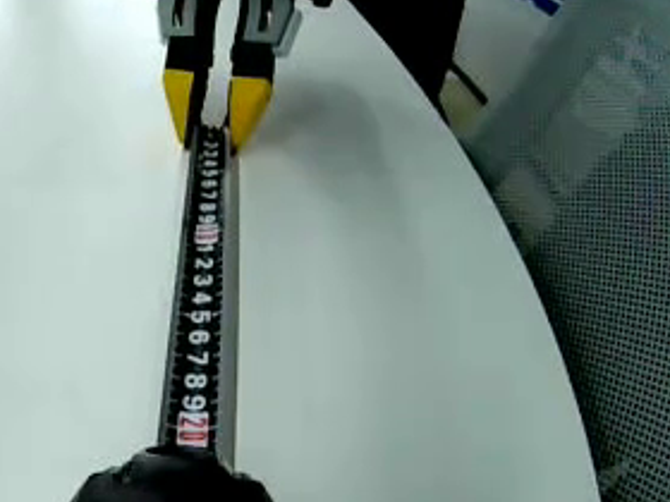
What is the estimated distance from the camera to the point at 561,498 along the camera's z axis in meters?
0.18

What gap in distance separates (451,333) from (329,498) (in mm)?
102

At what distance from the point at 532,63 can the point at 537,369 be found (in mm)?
235

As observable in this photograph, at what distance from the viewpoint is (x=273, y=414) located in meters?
0.18

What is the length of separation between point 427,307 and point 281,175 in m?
0.12

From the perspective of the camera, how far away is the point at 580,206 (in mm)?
323

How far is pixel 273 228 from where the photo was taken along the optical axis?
259 millimetres

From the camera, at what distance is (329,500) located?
0.525 feet

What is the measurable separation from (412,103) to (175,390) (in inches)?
12.97

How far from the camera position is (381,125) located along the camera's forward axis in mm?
375

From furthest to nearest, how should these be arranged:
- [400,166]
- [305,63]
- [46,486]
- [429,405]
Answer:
[305,63], [400,166], [429,405], [46,486]

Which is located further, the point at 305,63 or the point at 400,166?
the point at 305,63

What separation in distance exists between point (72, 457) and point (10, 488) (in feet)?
0.08

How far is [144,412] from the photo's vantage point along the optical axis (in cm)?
16.8

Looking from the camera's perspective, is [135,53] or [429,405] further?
[135,53]

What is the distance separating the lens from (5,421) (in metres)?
0.15

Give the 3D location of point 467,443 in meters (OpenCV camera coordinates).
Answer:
(0.057, 0.073, 0.191)

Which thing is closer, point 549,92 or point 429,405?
point 429,405

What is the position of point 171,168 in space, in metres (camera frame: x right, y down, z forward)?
(-0.092, -0.050, 0.285)

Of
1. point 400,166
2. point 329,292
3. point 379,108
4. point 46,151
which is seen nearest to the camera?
point 329,292

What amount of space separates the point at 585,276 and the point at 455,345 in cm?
14.0

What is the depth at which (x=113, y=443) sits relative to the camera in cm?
15.5

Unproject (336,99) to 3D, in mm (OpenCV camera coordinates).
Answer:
(6, -120, 396)
